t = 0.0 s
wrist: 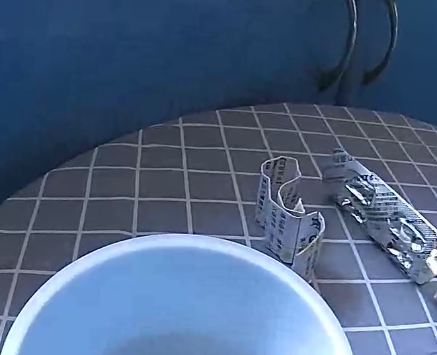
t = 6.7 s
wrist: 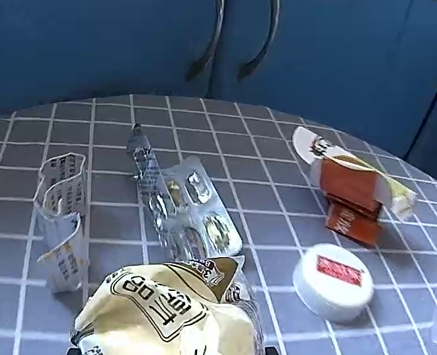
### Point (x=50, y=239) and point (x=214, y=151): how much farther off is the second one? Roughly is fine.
11 cm

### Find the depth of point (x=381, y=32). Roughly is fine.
53 cm

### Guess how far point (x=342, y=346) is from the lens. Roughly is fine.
17 cm

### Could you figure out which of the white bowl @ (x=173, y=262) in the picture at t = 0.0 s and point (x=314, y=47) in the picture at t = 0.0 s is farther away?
Point (x=314, y=47) in the picture at t = 0.0 s

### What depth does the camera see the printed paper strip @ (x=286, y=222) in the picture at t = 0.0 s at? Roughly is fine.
17 cm

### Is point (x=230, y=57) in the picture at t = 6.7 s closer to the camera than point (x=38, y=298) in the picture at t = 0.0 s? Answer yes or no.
No

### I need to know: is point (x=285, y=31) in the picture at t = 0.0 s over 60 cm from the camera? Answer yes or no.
No

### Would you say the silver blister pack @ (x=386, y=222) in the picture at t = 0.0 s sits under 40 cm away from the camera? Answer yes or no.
Yes

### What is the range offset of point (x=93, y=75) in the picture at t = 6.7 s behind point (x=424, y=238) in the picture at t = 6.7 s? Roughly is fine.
4 cm

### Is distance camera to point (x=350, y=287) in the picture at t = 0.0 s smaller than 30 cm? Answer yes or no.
Yes

